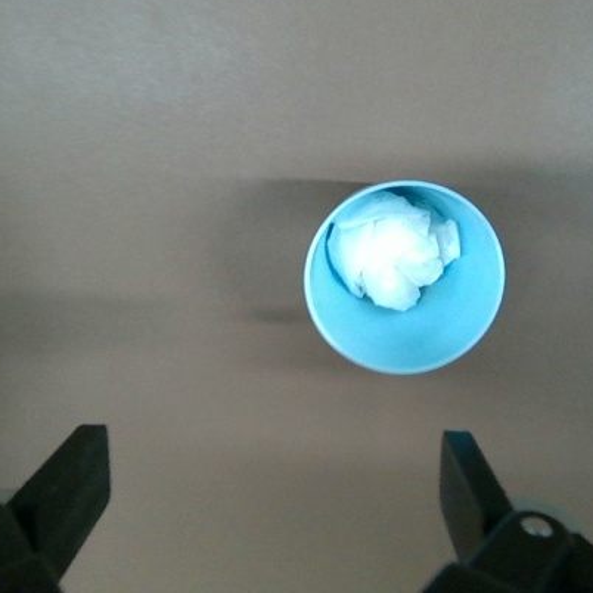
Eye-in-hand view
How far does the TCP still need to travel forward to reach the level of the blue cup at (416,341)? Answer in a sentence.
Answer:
Along where the gripper points, the separation between its tips and the blue cup at (416,341) is 0.090 metres.
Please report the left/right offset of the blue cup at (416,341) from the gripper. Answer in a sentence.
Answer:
The TCP must translate sideways to align with the blue cup at (416,341), by 0.057 metres to the right.
